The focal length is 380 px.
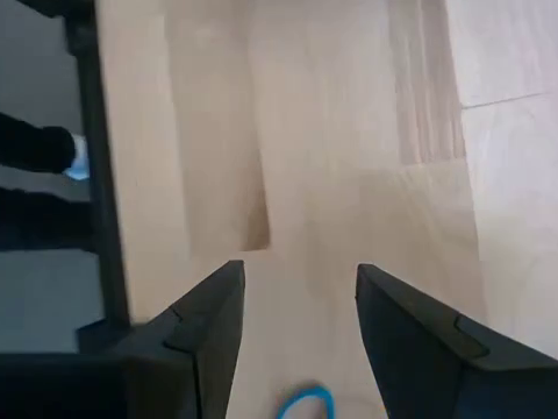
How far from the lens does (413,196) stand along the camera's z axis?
17.2 centimetres

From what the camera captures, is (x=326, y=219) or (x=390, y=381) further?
(x=326, y=219)

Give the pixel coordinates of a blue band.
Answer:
(301, 404)

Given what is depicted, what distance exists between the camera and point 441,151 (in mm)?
169

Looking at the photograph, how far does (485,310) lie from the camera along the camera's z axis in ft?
0.540

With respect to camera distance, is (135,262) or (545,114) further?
(135,262)

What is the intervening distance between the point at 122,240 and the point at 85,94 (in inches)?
3.55

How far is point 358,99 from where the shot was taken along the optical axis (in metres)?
0.178

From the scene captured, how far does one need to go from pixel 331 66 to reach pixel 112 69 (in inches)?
5.03

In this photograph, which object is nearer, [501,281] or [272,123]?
[501,281]

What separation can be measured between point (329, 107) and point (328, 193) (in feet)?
0.136

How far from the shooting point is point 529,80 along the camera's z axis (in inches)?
6.26

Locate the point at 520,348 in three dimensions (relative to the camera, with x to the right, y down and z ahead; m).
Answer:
(0.040, 0.023, 0.063)

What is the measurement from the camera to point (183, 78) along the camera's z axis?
0.203m

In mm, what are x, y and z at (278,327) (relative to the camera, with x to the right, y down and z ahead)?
(0, 60, 190)

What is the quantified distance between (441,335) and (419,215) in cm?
11.3

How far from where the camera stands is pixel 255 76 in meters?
0.192

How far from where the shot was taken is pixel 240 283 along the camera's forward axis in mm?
91
